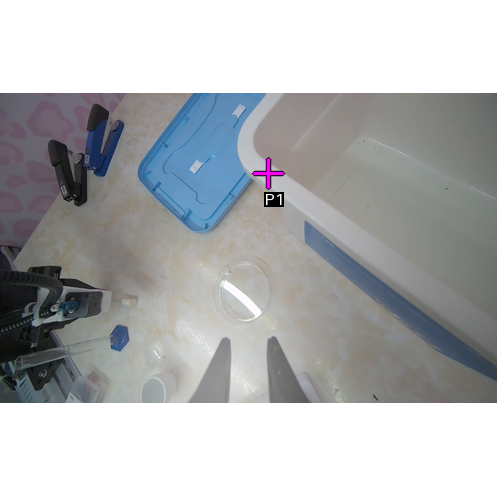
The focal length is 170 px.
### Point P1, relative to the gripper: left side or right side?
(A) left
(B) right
B

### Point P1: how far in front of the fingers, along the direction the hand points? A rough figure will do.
3 in

